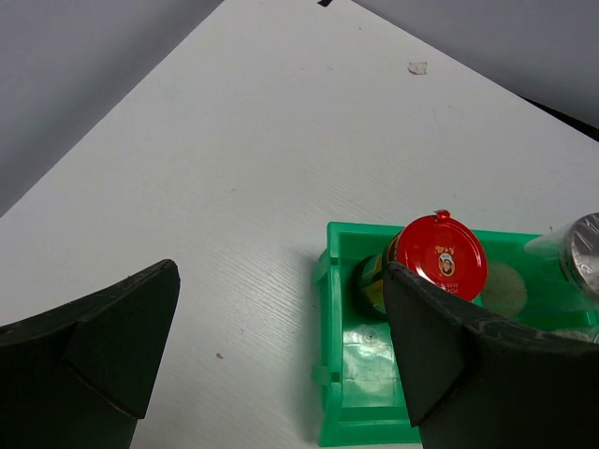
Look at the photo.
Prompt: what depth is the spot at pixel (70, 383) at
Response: 0.078 meters

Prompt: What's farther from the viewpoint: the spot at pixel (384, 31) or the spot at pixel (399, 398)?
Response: the spot at pixel (384, 31)

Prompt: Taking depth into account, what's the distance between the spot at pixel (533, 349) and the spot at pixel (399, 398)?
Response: 0.324 meters

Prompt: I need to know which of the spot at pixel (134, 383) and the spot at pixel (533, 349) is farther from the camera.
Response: the spot at pixel (134, 383)

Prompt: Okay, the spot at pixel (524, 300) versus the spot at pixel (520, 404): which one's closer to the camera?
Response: the spot at pixel (520, 404)

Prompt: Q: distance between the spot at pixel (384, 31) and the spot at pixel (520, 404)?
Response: 0.550 meters

